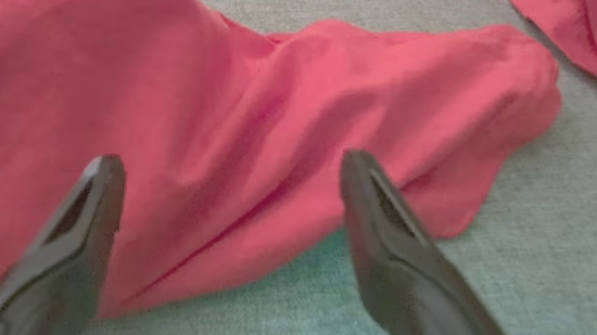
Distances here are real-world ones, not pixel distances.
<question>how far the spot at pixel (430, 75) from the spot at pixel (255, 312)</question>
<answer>roughly 3.3 in</answer>
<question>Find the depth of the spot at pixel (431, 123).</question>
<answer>roughly 6.2 in</answer>
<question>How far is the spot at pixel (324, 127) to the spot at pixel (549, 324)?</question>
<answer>roughly 3.0 in</answer>
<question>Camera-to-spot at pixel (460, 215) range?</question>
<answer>roughly 6.3 in</answer>
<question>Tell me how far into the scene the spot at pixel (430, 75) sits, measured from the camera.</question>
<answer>roughly 6.3 in</answer>
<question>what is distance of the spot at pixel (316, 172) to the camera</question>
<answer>roughly 5.7 in</answer>
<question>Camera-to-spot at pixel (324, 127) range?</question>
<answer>roughly 5.7 in</answer>
